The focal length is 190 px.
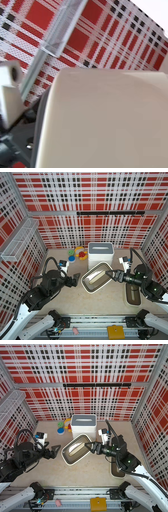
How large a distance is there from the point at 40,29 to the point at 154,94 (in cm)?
69.0

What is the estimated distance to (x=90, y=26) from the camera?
2.470 ft

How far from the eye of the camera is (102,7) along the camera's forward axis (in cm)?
75.4

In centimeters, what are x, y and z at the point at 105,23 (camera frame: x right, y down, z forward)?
(9.1, -22.0, 76.3)

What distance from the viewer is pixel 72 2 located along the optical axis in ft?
2.246

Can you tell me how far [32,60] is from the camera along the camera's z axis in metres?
0.725

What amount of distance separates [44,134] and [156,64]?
83.3 cm

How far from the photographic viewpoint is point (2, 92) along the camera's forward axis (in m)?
0.284

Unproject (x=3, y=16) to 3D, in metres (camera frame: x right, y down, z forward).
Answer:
(-0.243, -0.198, 0.696)

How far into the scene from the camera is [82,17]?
0.744 metres

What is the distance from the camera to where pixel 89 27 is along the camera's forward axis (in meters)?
0.752

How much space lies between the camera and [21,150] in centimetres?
25.5

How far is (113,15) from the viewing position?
76.6 cm

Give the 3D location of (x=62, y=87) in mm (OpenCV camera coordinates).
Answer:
(-8, 2, 84)

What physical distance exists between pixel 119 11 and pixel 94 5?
10.6 cm
